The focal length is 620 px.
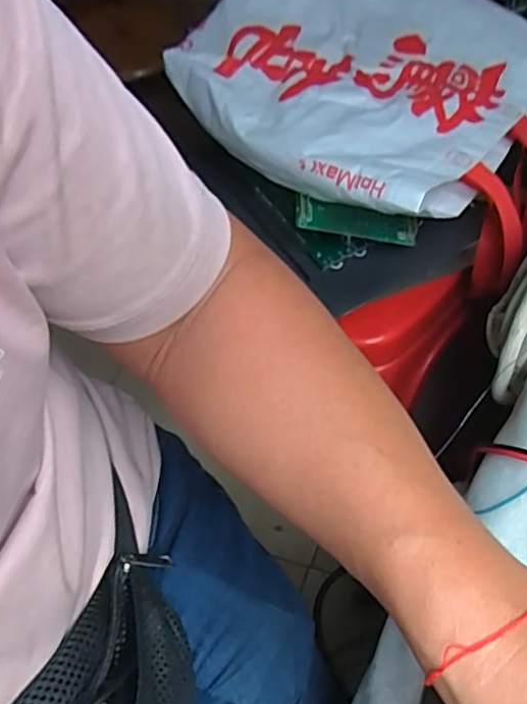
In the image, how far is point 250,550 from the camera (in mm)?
450

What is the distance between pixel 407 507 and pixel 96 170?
16.4 cm

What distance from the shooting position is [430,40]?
0.69 m

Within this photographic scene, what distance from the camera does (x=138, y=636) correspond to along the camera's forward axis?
326 mm

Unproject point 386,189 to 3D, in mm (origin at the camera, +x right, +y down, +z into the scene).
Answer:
(107, -132, 524)

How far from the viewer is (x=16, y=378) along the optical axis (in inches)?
9.73

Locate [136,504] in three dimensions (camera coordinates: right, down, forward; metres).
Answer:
(-0.077, 0.099, 0.399)

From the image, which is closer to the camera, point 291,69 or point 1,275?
point 1,275

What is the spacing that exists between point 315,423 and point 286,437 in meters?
0.01

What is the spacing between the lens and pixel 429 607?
20.3cm

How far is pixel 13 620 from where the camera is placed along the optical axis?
276 millimetres

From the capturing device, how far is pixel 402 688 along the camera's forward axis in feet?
1.00

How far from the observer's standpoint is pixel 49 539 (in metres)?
0.29

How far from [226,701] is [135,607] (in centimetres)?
10.5

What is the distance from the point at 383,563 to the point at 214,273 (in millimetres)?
146

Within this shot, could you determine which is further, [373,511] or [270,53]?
[270,53]

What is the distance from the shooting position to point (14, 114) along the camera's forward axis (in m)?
0.21

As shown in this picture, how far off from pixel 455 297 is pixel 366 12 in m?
0.32

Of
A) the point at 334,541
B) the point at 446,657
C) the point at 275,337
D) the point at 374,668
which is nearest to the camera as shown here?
the point at 446,657

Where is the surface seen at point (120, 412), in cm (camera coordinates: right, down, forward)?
(-9.5, 4.6, 44.9)

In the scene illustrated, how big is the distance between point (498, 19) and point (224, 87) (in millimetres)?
311

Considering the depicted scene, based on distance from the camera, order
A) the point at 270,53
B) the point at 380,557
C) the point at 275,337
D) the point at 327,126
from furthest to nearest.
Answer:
1. the point at 270,53
2. the point at 327,126
3. the point at 275,337
4. the point at 380,557

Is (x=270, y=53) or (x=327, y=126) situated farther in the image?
(x=270, y=53)
